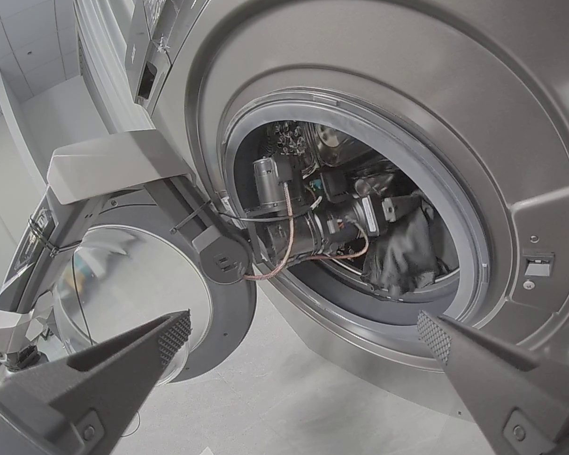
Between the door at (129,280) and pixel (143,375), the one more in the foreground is pixel (143,375).
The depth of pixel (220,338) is 0.461 m.
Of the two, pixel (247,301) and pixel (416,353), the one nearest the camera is pixel (416,353).
